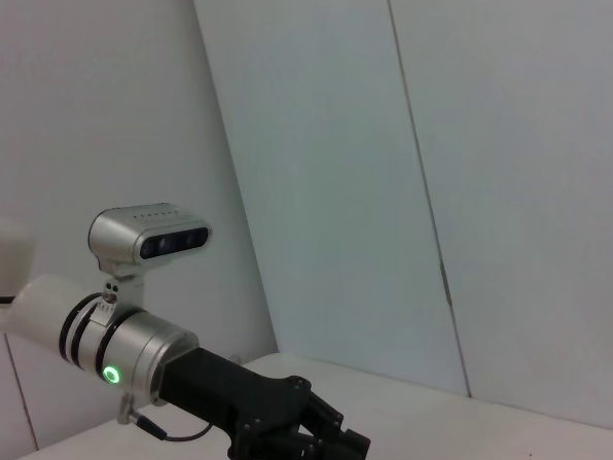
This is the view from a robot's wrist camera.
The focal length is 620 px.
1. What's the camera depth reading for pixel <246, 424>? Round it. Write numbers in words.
Forty-one centimetres.
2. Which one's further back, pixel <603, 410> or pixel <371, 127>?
Pixel <371, 127>.
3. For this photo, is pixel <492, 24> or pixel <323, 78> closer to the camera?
Pixel <492, 24>.
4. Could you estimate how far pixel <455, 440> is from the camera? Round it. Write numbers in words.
Sixty-one centimetres.
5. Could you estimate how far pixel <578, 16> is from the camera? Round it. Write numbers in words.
Fifty centimetres.
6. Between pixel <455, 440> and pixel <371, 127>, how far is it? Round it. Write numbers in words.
Thirty-five centimetres.
